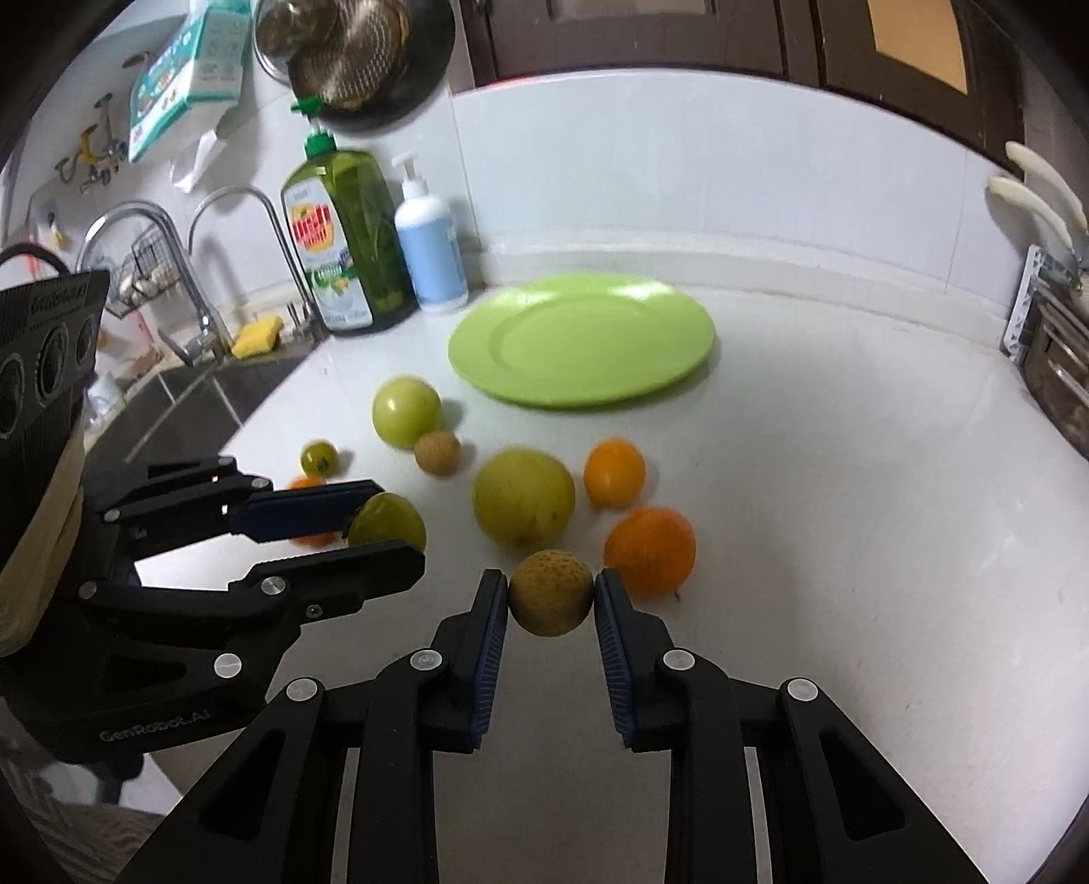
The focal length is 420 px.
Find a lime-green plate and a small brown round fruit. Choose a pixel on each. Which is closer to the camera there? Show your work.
Lime-green plate: pixel (576, 338), depth ≈ 34.6 cm
Small brown round fruit: pixel (550, 584), depth ≈ 11.5 cm
Depths: 11.5 < 34.6
Closer: small brown round fruit
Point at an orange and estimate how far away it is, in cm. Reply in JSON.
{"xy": [652, 547], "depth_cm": 16.3}
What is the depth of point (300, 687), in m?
0.064
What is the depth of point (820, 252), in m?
0.347
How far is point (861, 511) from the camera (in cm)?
19.4
